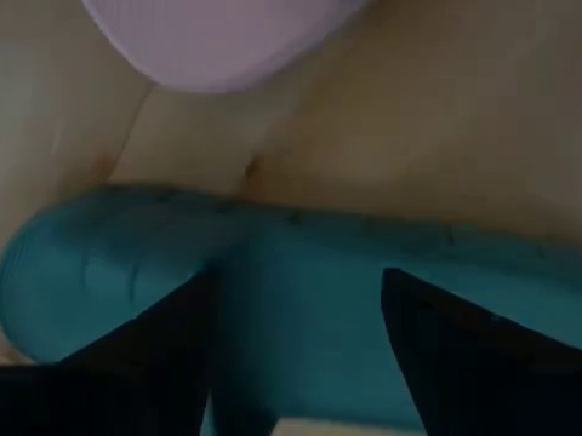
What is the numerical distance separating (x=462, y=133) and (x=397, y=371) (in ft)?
0.276

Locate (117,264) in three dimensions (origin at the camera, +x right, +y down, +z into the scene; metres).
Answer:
(-0.059, 0.016, 0.129)

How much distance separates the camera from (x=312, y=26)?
101mm

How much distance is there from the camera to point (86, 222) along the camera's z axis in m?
0.144

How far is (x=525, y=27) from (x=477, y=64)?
0.015m

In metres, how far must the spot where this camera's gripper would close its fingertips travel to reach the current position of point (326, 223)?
0.040

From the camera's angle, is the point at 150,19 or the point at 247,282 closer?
the point at 150,19

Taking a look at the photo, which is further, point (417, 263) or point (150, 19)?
point (417, 263)

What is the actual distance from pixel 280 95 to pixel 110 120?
7.3 centimetres

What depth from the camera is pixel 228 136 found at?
151 millimetres

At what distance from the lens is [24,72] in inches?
6.12

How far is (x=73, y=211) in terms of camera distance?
15.1 centimetres

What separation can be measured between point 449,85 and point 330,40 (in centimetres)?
4.1

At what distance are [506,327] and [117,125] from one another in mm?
152

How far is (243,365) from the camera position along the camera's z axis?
0.443ft

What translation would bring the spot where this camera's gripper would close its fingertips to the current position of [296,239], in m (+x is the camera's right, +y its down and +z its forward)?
(-0.002, -0.013, 0.022)

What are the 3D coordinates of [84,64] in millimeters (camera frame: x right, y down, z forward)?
(-81, -60, 149)

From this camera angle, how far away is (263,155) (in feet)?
0.500

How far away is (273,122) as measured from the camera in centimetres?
14.5

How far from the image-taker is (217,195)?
0.538 ft

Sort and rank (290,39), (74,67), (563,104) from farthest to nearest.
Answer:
1. (74,67)
2. (563,104)
3. (290,39)

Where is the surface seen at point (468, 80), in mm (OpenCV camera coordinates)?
(56, -43, 127)

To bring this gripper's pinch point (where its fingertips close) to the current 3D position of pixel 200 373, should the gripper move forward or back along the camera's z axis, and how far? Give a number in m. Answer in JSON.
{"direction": "back", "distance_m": 0.027}

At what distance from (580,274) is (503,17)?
8.3 centimetres

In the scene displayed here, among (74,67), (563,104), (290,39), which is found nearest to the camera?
(290,39)

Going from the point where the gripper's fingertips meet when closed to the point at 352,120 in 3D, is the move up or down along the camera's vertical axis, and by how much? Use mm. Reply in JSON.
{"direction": "up", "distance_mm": 54}

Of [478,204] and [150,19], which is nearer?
[150,19]
